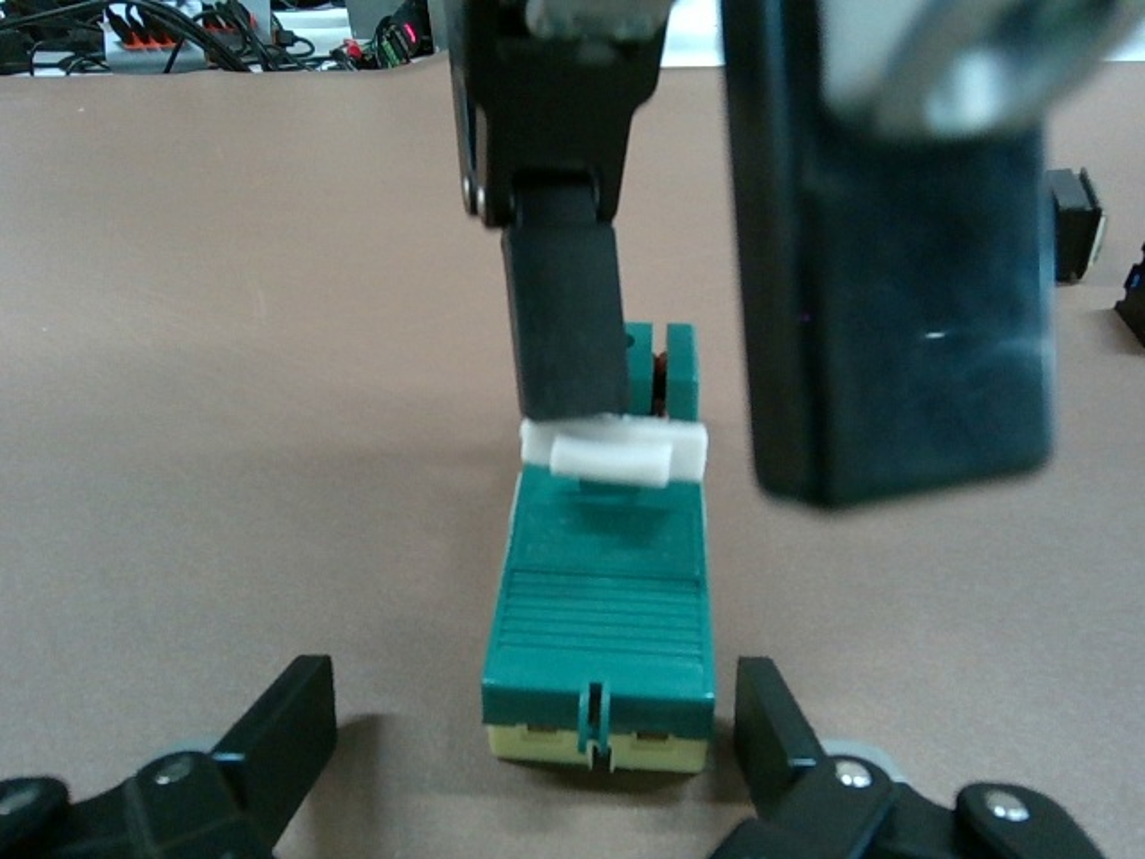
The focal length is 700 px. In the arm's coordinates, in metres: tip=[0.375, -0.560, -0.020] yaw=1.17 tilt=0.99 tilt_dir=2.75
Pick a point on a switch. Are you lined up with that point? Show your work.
Switch: pixel (605, 609)
Where the gripper would land, going straight down: (534, 699)
Error right in the image ≈ 0.016 m
Error up in the image ≈ -0.004 m
Image right, in the arm's axes = (cos(yaw), sin(yaw)) = (cos(1.17), sin(1.17)) = (0.390, 0.921)
Image up, in the arm's axes = (-sin(yaw), cos(yaw)) = (-0.921, 0.390)
Move = error right × image right + error up × image up = 0.016 × (0.390, 0.921) + (-0.004) × (-0.921, 0.390) = (0.010, 0.013) m
Target = tip + move = (0.375, -0.560) + (0.010, 0.013) = (0.385, -0.547) m
Distance to move = √(0.010² + 0.013²) = 0.016 m
Lined up (within 0.02 m)? 0.016 < 0.02, so yes
